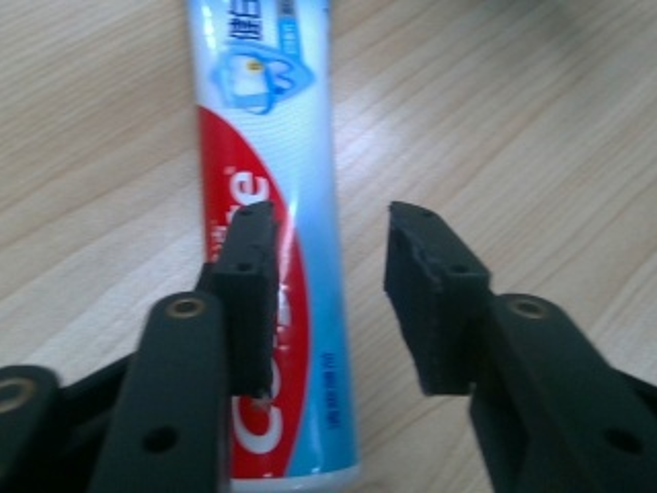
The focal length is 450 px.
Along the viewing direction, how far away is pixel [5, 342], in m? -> 0.128
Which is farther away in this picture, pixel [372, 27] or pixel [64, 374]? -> pixel [372, 27]
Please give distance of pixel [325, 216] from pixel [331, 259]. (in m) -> 0.013
